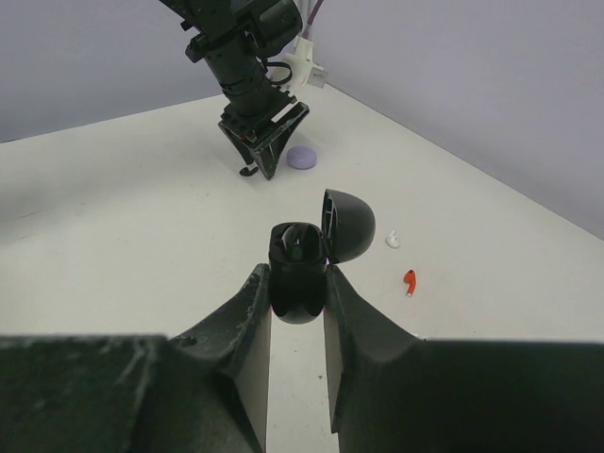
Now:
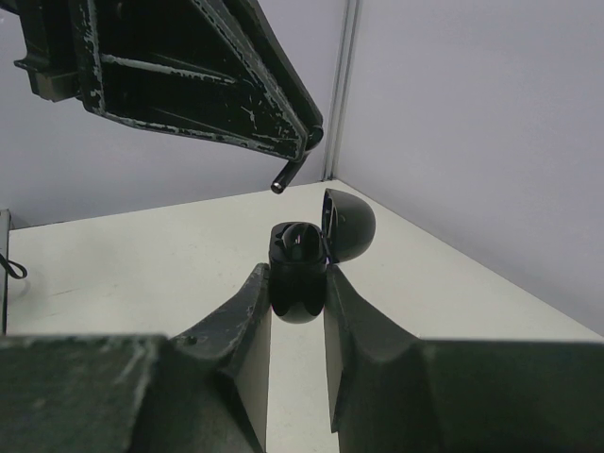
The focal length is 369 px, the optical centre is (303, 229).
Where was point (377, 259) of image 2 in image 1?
[352, 157]
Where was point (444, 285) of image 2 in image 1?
[420, 180]
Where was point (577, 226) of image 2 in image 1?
[555, 112]
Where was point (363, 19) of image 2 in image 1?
out of view
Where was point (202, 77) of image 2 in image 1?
moved
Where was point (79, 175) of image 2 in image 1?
[19, 84]
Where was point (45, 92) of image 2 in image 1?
moved
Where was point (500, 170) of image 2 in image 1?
[482, 53]
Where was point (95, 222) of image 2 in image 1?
[50, 137]
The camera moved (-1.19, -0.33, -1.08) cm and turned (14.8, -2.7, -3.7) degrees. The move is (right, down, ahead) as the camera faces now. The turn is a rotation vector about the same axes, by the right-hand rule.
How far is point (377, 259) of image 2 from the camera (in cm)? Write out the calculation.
Same point in image 1: (352, 157)
Lens distortion: small
Corrected for the turn = (352, 157) rotated by (-14.8, 2.7, 3.7) degrees = (370, 257)
Disparity in x = 370 - 377 = -7 px, too small to triangulate
Estimated depth: about 64.7 cm
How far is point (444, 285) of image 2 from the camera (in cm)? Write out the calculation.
Same point in image 1: (420, 180)
Lens distortion: small
Corrected for the turn = (420, 180) rotated by (-14.8, 2.7, 3.7) degrees = (440, 284)
Disparity in x = 440 - 444 = -4 px, too small to triangulate
Estimated depth: about 60.0 cm
